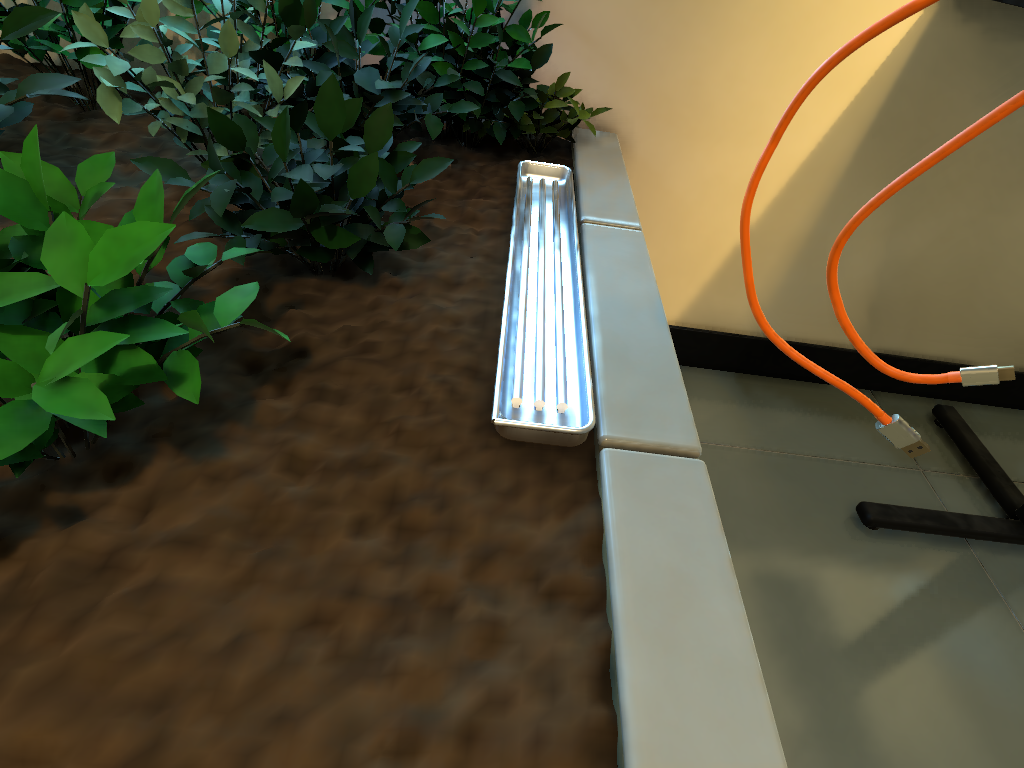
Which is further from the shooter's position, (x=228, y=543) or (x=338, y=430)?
(x=338, y=430)

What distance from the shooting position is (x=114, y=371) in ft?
0.972

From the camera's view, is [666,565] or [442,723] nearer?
[442,723]

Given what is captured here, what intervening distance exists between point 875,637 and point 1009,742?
17.8cm

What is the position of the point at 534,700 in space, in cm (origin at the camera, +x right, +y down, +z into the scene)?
(1.2, 16.2, 28.3)

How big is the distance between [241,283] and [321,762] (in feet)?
1.377

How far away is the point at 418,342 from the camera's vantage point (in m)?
0.480

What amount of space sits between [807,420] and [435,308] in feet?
3.156

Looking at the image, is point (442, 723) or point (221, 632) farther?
point (221, 632)

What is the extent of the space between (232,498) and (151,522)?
0.151ft

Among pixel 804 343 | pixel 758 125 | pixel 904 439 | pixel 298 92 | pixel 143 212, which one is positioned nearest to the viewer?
pixel 143 212

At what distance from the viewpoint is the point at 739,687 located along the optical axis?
28.0 cm

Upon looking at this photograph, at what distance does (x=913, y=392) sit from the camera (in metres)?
1.269

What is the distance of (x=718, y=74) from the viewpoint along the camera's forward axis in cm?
87.6

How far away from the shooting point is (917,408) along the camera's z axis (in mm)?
1244

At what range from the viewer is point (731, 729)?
26.4 cm

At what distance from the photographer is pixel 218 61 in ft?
1.960

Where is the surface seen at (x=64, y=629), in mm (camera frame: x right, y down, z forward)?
(-227, 124, 280)

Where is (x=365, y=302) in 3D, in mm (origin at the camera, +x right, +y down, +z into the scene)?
(-142, -79, 536)

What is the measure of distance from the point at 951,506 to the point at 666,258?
707 millimetres

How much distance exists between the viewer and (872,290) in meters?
1.114

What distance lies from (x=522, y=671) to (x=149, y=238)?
285mm

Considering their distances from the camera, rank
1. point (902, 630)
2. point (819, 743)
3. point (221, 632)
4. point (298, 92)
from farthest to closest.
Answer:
point (902, 630) > point (819, 743) > point (298, 92) > point (221, 632)
